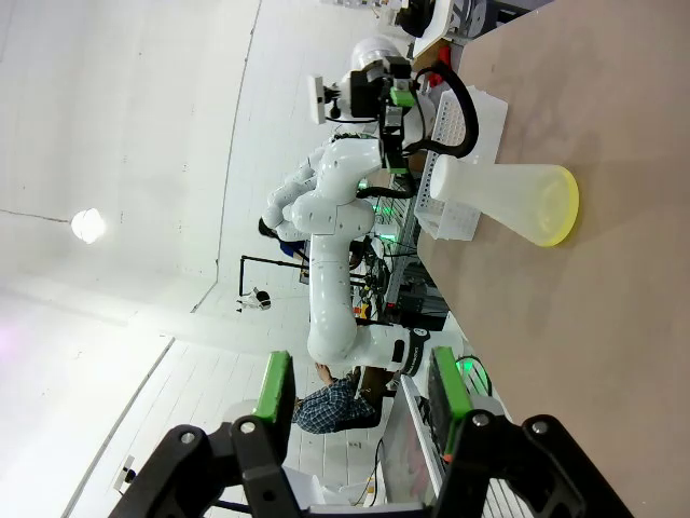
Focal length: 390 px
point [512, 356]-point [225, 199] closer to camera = point [512, 356]
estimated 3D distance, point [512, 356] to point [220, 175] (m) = 4.31
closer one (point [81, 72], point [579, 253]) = point [579, 253]
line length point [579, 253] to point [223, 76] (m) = 4.32
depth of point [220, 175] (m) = 4.29
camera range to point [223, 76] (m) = 3.82
